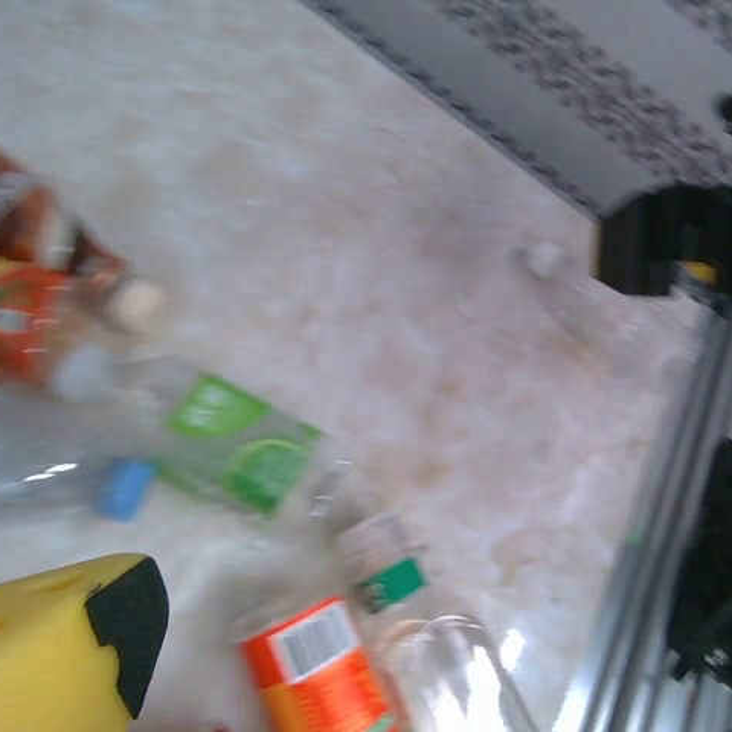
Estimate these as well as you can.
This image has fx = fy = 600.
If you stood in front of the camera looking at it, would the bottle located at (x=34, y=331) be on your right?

Yes.

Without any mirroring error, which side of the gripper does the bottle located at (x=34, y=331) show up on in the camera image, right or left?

Left.

